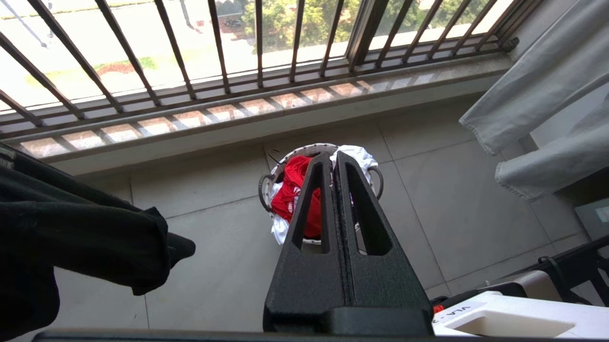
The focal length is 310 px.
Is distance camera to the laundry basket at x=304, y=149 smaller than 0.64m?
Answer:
Nope
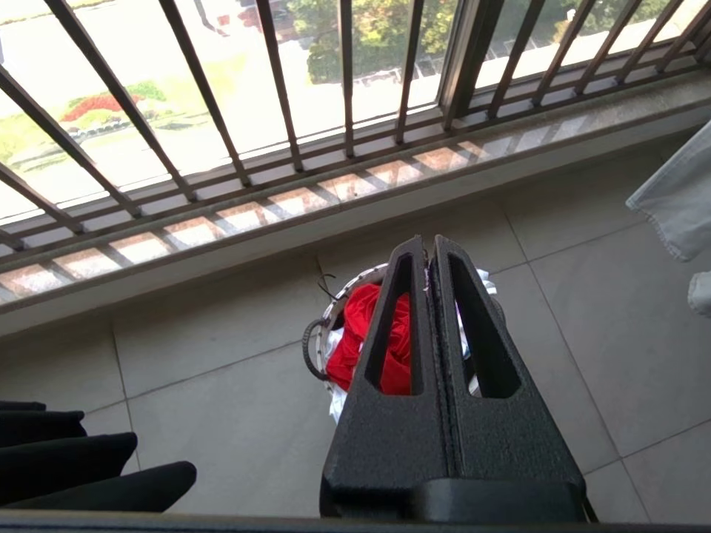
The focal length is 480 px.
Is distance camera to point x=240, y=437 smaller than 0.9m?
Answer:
Nope
